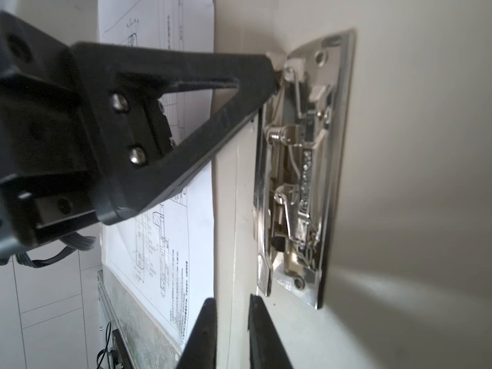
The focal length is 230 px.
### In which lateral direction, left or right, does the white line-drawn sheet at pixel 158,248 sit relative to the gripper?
left

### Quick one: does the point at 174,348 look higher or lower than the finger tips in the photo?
lower

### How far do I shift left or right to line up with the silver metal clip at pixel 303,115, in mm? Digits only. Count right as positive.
+30

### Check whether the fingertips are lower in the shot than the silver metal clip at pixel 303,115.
yes

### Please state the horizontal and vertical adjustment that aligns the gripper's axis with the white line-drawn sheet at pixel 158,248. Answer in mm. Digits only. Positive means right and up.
-73, -77

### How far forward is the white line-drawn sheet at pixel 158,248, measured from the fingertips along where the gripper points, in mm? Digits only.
115

